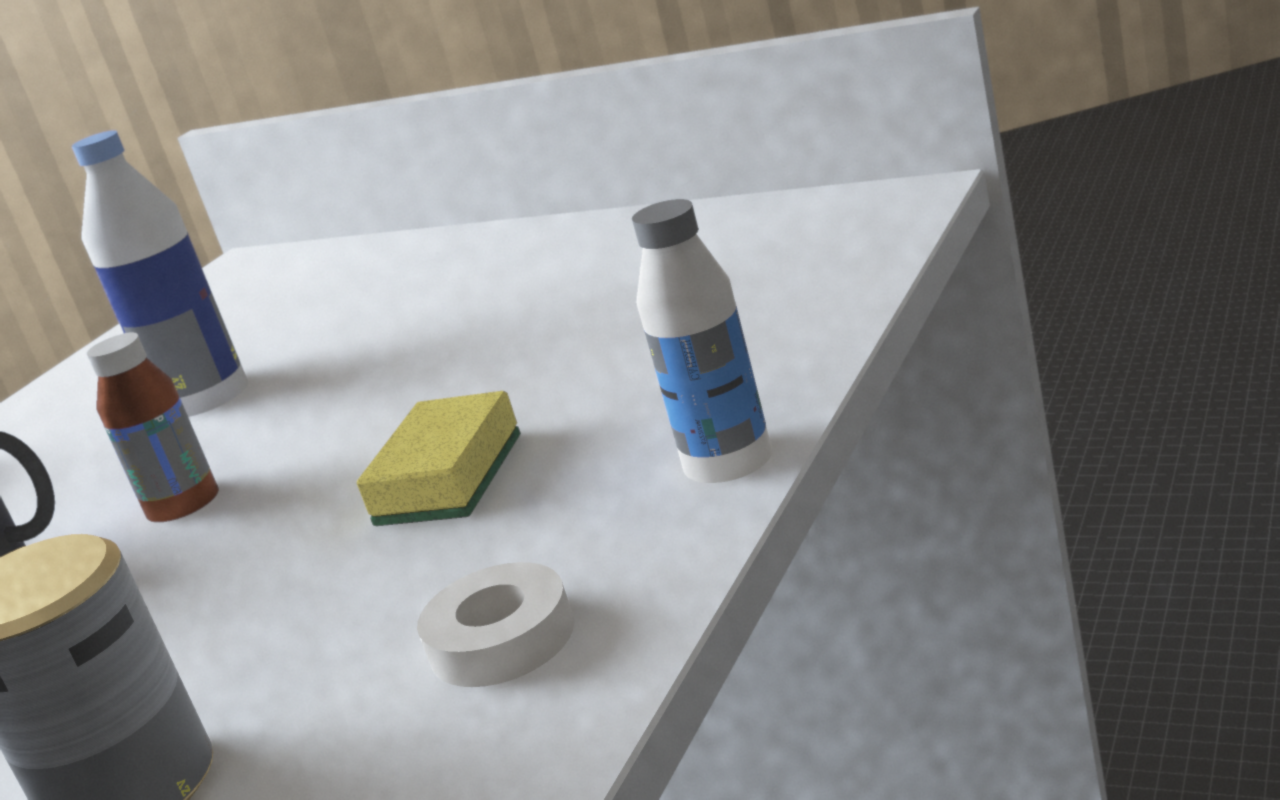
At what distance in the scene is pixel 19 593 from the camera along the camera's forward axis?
589 mm

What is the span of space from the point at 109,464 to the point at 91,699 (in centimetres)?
43.1

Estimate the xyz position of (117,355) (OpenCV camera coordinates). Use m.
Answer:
(-0.295, -0.025, 0.850)

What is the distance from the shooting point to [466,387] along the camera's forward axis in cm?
95.1

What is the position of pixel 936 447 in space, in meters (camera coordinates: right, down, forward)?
(0.235, 0.038, 1.194)

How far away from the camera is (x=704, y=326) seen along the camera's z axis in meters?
0.720

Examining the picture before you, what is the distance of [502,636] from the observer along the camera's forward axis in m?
0.644

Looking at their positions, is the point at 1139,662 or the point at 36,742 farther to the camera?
the point at 1139,662

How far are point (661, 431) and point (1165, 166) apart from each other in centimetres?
252.1

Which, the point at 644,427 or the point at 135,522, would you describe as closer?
the point at 644,427

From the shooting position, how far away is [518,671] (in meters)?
0.646

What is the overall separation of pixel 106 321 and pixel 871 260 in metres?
2.958

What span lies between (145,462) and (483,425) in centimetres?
20.6

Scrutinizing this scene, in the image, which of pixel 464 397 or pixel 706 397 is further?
pixel 464 397

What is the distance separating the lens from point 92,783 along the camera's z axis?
0.598 m

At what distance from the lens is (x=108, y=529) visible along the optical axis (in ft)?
2.943

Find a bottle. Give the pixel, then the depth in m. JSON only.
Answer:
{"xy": [698, 348], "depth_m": 0.724}

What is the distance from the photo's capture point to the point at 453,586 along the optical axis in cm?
69.3
